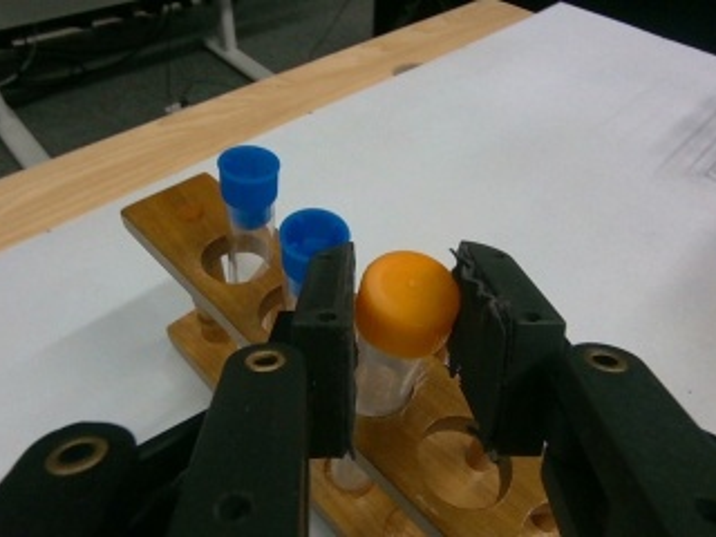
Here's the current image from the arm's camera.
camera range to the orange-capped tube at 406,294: 8.9 centimeters
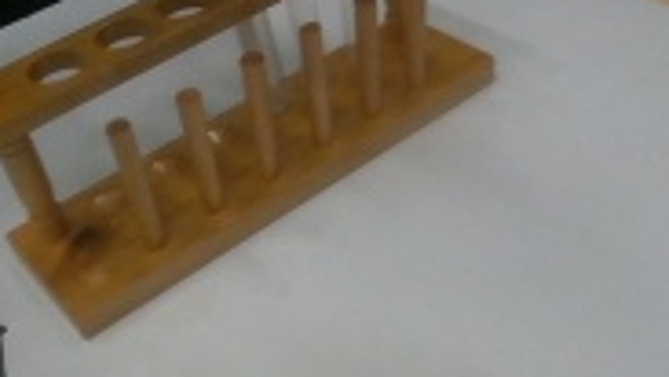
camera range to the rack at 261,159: 34.8 centimeters
